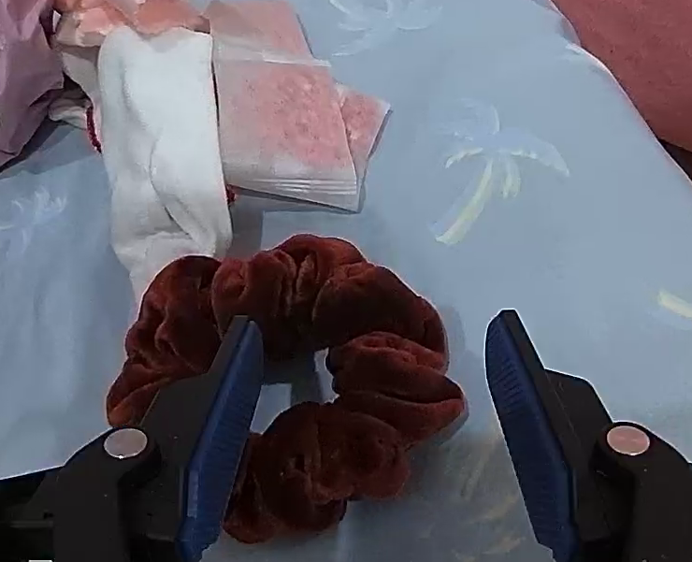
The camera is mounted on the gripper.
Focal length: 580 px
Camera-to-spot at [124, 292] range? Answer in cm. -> 18.4 cm.
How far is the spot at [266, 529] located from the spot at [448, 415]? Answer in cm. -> 4.9 cm.
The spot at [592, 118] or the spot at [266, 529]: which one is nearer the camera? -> The spot at [266, 529].
